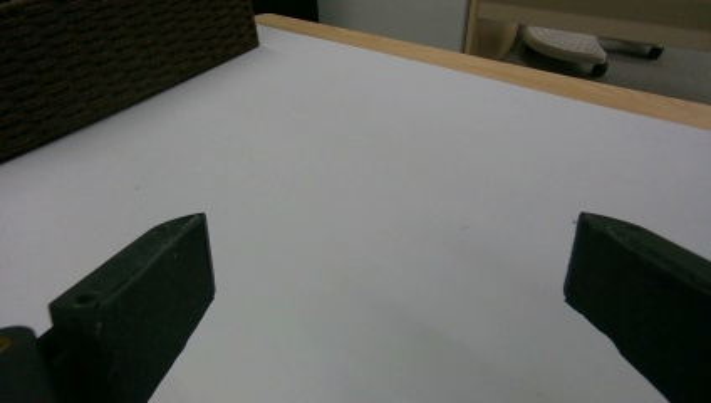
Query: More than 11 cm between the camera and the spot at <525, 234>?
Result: yes
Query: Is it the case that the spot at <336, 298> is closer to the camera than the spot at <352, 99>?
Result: yes
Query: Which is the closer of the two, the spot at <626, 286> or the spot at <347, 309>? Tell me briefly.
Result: The spot at <626, 286>, by the look of it.
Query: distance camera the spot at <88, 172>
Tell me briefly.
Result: I'd estimate 33.5 cm.
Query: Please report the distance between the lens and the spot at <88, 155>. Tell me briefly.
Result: 35.7 cm, roughly.
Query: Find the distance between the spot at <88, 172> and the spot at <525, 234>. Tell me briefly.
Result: Looks like 37.8 cm.
